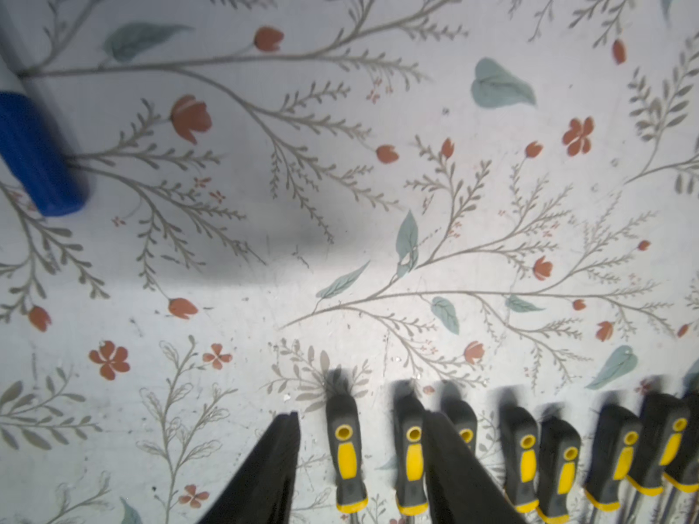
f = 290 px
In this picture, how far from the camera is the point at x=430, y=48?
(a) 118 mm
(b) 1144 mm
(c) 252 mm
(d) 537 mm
(a)
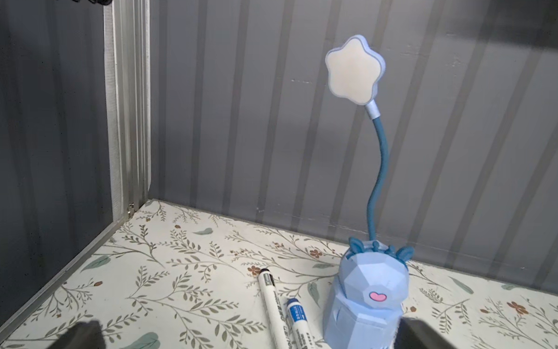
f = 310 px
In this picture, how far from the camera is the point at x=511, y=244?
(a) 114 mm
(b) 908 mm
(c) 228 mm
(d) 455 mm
(d)
